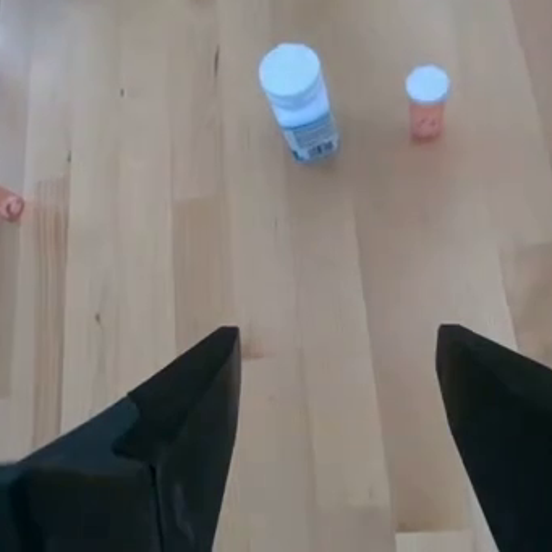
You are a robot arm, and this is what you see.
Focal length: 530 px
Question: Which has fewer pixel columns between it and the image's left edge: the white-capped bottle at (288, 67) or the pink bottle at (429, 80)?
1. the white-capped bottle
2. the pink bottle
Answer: 1. the white-capped bottle

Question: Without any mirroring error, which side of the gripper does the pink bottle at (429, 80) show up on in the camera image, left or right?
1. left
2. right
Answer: 2. right

